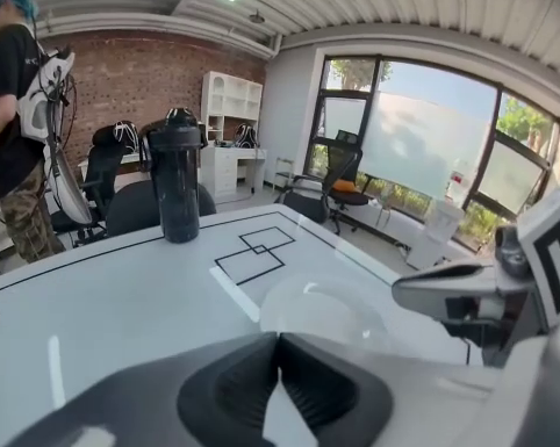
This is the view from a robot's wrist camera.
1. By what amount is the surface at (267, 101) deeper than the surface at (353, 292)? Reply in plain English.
Depth-wise, the surface at (267, 101) exceeds the surface at (353, 292) by 2.86 m.
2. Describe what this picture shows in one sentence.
A gripper with dark fingers reaches over a white table holding a tall black bottle and a clear, rounded object, in a room with office chairs, a brick wall, large windows and a person standing at the left.
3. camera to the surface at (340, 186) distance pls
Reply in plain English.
The z-distance from the camera to the surface at (340, 186) is 2.23 m.
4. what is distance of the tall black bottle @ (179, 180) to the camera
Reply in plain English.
The tall black bottle @ (179, 180) sits 0.24 m from the camera.
